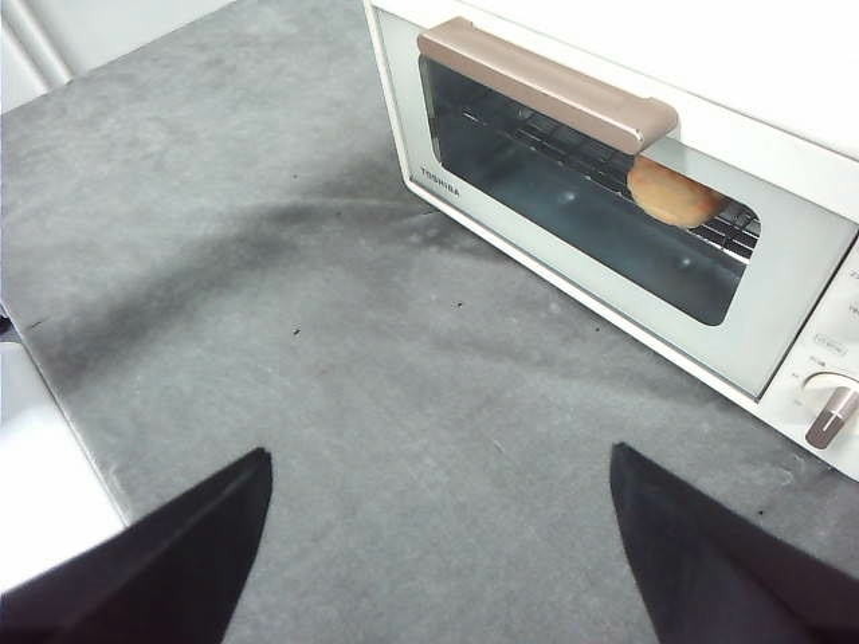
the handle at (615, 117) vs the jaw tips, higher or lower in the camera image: Higher
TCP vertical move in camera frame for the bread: Up
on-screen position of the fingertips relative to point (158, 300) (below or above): Below
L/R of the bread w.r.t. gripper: Right
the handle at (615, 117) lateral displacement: Right by 2.8 inches
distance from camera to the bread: 12.3 inches
